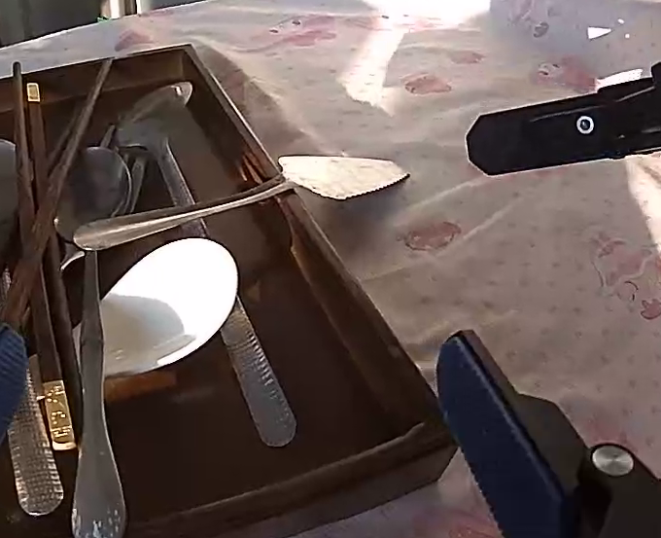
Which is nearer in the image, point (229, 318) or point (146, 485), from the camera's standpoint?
point (146, 485)

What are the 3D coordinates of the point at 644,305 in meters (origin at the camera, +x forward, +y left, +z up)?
(0.243, -0.142, -0.021)

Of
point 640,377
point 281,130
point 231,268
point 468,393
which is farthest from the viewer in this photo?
point 281,130

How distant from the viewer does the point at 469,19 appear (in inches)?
18.29

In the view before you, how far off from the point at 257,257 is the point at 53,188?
0.085 meters

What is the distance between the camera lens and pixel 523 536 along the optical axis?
8.2cm

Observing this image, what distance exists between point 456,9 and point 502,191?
26.1cm

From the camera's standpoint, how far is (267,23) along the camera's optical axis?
426 millimetres

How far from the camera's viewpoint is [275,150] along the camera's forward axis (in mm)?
301

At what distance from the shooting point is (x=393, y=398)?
18.4 cm

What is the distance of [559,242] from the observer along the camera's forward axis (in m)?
0.269

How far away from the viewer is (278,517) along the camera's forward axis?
0.145 m

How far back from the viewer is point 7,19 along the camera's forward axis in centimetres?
124.1

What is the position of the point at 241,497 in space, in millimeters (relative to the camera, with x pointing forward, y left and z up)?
(145, 21, -59)

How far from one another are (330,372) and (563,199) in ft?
0.548

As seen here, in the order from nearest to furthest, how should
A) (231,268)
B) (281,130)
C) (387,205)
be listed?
1. (231,268)
2. (387,205)
3. (281,130)

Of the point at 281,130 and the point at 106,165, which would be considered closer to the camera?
the point at 106,165

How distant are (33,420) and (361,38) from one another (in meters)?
0.359

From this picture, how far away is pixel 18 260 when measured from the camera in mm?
204

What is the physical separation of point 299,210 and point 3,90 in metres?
0.196

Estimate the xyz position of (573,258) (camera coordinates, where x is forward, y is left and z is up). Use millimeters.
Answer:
(263, -113, 2)

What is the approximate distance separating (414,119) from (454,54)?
0.105m
